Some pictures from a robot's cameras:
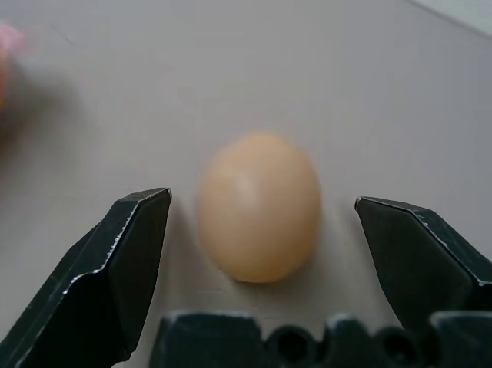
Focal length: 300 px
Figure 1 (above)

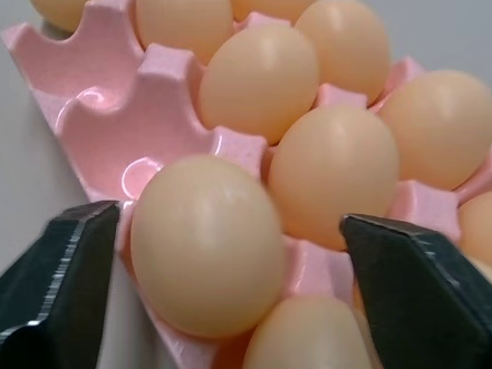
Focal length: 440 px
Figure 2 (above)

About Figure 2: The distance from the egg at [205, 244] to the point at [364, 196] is 54 mm.
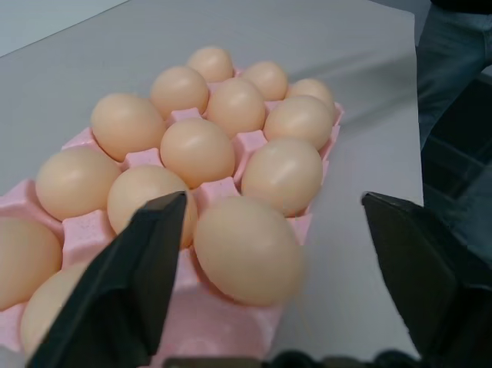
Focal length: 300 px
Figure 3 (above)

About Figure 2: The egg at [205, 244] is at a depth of 100 mm.
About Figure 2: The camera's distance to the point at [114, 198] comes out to 145 mm.
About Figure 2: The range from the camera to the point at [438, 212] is 143 mm.
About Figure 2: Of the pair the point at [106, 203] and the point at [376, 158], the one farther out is the point at [376, 158].
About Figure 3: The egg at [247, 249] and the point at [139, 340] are 52 mm apart.
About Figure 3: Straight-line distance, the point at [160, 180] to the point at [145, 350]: 75 mm.
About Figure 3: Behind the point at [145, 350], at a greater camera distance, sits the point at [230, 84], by 119 mm.
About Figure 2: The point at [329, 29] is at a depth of 166 mm.
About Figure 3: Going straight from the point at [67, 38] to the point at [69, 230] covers 268 mm.
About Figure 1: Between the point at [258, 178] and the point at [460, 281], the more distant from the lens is the point at [258, 178].
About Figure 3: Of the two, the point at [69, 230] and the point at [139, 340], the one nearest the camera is the point at [139, 340].
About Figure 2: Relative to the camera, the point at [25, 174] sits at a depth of 157 mm.
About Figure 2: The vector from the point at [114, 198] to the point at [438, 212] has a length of 104 mm.
